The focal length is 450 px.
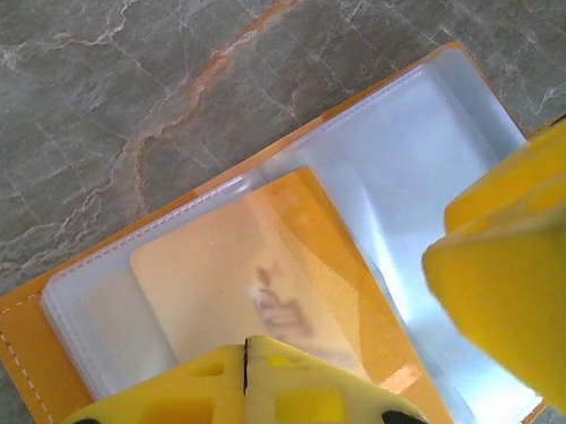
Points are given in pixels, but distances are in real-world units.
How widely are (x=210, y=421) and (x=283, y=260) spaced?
5.3 cm

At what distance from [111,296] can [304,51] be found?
92 mm

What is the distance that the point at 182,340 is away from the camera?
0.108m

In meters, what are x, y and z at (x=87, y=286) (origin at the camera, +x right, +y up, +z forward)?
(-0.047, -0.018, 0.106)

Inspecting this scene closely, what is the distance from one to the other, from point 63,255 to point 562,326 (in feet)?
0.338

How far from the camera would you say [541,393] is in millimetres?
71

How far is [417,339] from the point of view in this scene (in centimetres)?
12.3

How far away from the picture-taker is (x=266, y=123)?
131mm

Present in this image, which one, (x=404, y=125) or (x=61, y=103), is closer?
(x=61, y=103)

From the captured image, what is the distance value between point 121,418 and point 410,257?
0.090m

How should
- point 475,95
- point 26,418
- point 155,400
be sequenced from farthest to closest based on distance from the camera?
point 475,95
point 26,418
point 155,400

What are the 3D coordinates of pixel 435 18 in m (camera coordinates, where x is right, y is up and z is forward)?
(0.053, 0.067, 0.158)

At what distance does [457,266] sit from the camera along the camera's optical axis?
0.080m

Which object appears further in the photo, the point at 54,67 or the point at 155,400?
the point at 54,67

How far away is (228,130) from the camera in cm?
12.8

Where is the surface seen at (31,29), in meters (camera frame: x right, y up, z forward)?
(-0.069, 0.051, 0.117)

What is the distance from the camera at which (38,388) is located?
0.100 m

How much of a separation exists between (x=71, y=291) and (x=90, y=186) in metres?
0.027

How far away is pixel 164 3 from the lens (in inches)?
5.10

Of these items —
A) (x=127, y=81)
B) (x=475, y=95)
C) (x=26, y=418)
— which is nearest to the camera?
(x=26, y=418)

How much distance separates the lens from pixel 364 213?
12.8cm

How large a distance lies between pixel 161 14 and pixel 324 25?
0.170 ft

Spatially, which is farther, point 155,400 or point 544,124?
point 544,124
